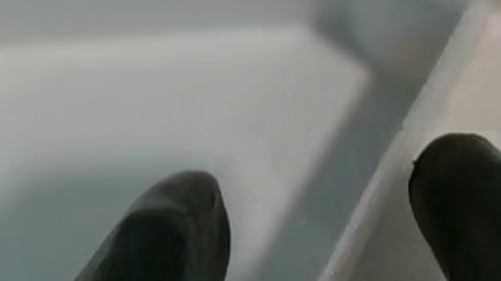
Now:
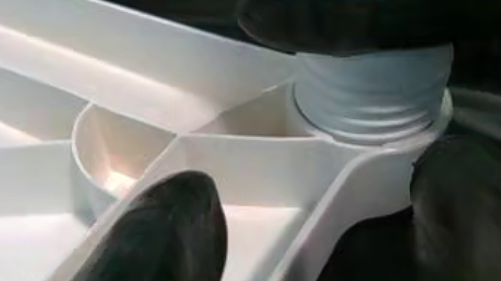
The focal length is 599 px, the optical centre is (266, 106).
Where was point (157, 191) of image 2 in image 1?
on the gripper
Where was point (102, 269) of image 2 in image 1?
on the gripper
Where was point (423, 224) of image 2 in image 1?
on the gripper
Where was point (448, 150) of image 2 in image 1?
on the gripper
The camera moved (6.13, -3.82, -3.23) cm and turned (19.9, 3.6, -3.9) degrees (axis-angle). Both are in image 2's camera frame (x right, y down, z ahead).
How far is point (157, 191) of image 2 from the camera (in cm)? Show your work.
In image 1: it moves with the camera, so can't triangulate
Depth ≈ 8.9 cm
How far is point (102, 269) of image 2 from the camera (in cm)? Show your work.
In image 1: it moves with the camera, so can't triangulate
Depth ≈ 6.8 cm
